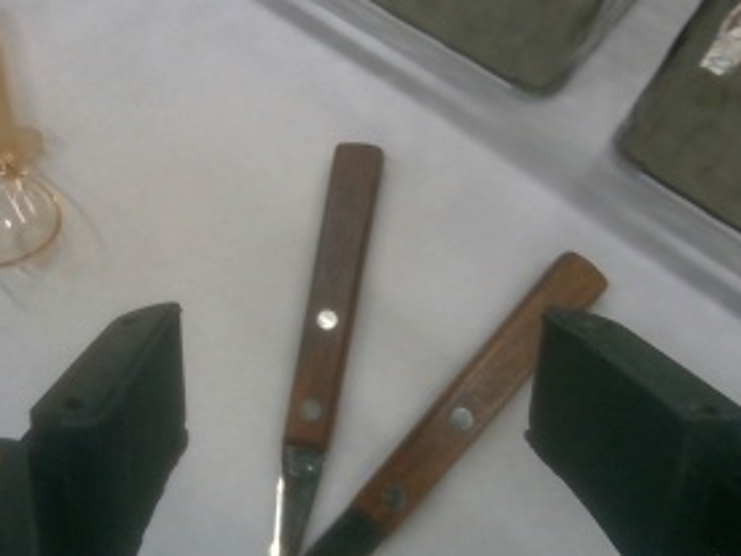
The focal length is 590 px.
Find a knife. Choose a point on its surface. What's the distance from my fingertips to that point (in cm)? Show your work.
Where the fingertips would meet: at (351, 335), depth: about 11.2 cm
Knife: at (492, 374), depth: about 16.3 cm
Forward = object depth - fingertip depth = 16.3 - 11.2 = 5.1 cm
Right of the fingertips: about 4.3 cm
Down from the fingertips: about 1.4 cm
Straight-line distance = sqrt(forward^2 + right^2 + down^2) = sqrt(5.1^2 + 4.3^2 + 1.4^2) = 6.8 cm
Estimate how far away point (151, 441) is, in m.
0.085
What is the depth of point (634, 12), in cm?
20.8
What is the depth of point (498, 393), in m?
0.161
